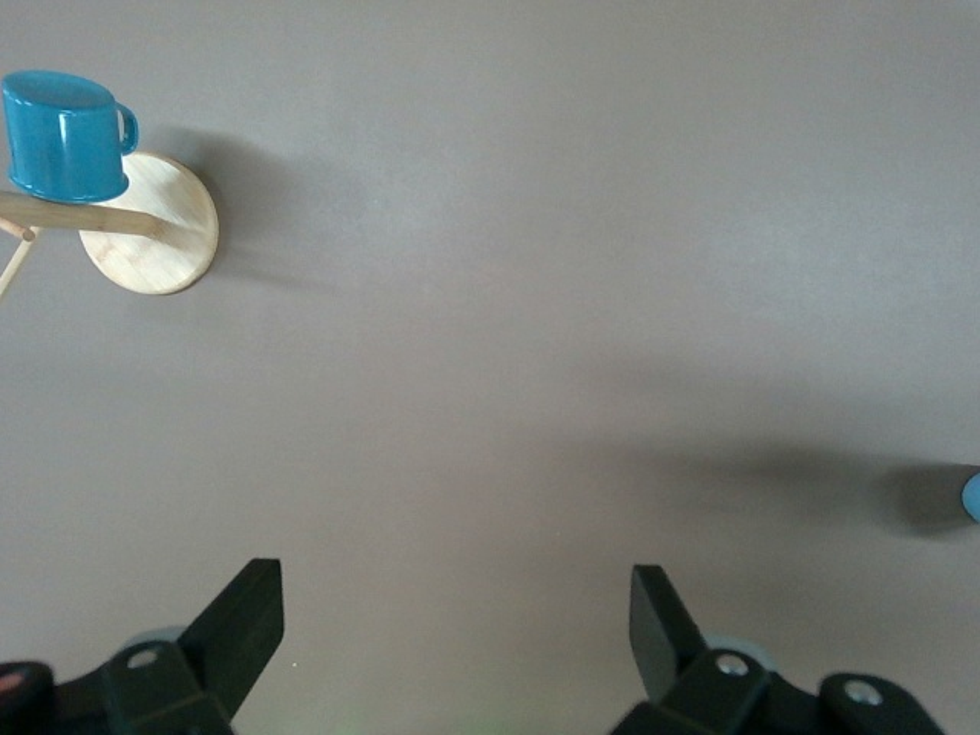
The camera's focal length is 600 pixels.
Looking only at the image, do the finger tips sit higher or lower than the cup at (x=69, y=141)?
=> Lower.
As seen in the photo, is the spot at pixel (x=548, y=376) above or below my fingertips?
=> Above.
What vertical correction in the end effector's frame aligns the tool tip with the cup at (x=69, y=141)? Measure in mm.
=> 203mm up.
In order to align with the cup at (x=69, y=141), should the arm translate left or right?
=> left
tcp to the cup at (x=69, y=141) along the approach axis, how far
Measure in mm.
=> 266mm.
